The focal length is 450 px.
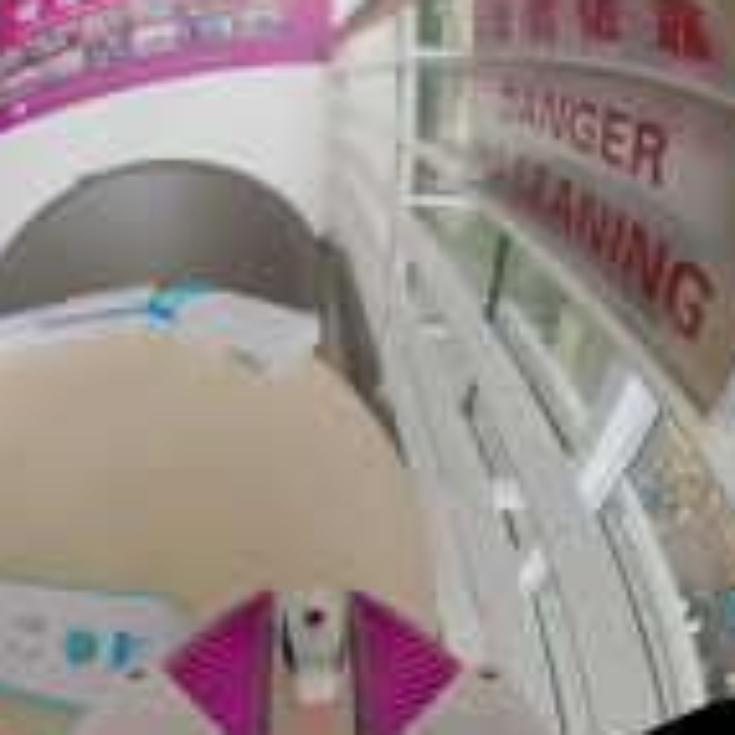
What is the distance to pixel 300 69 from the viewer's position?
1698 millimetres

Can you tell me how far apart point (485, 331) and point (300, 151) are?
5.802 ft

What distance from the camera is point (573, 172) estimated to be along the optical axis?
0.280m

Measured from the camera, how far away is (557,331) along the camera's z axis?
235.2 centimetres

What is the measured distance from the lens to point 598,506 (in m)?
1.651

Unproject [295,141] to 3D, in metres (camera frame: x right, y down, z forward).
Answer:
(-0.305, -1.083, 1.922)

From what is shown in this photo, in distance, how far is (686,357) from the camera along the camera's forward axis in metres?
0.196

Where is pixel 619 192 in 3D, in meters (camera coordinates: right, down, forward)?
(0.161, -0.115, 0.234)

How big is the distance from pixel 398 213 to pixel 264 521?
78.3cm

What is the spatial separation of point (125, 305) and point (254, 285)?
1.894 ft

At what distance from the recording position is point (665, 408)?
196mm

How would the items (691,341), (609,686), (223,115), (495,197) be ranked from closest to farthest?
(691,341), (609,686), (495,197), (223,115)

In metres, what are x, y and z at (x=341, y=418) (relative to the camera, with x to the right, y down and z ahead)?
(-0.017, 0.035, 0.305)

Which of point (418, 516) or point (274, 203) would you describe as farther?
point (274, 203)

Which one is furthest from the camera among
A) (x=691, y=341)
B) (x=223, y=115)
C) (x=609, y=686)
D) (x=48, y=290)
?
(x=223, y=115)

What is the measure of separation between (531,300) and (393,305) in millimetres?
1879

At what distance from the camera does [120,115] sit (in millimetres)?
1650

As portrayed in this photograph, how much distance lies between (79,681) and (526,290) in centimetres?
274.3

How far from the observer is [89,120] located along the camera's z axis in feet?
5.299

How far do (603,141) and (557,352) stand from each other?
2.329m

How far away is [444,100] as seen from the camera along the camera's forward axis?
6.591ft

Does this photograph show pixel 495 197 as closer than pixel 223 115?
Yes

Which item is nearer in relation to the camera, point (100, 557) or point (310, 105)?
point (100, 557)
